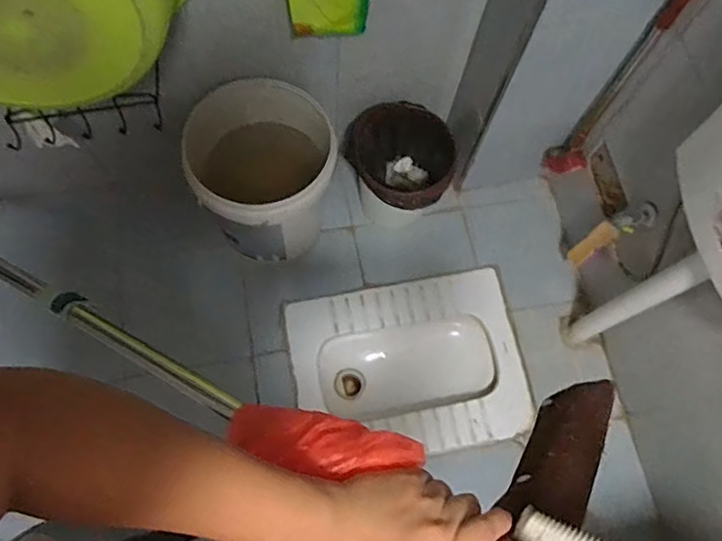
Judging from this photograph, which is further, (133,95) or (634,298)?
(634,298)

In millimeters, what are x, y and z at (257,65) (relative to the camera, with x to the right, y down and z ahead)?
(-226, -448, 1230)

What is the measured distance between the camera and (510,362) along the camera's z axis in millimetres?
1417

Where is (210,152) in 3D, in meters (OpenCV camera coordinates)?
(-0.355, -0.279, 1.325)

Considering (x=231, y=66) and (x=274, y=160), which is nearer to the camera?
(x=231, y=66)

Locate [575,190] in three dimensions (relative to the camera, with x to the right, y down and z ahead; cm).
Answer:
(54.1, -20.1, 143.0)

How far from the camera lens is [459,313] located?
1.460m

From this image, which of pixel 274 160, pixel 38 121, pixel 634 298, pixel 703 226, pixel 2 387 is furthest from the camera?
pixel 274 160

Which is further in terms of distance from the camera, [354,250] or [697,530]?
[354,250]

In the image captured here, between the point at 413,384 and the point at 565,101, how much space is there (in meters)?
0.776

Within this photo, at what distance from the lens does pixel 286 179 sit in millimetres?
1514

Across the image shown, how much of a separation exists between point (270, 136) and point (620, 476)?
3.907 feet

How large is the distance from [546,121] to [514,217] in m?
0.279

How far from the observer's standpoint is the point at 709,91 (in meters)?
0.972

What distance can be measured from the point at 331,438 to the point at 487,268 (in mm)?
1136

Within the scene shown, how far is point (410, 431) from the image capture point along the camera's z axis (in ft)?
4.446

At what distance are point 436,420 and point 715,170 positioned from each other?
2.621 ft

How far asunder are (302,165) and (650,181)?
0.830 metres

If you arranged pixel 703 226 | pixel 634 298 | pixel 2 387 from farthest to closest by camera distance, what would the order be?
pixel 634 298 → pixel 703 226 → pixel 2 387

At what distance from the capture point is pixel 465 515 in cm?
36.6

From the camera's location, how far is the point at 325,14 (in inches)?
39.56

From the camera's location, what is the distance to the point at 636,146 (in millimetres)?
1196

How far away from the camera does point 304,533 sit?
1.126 ft
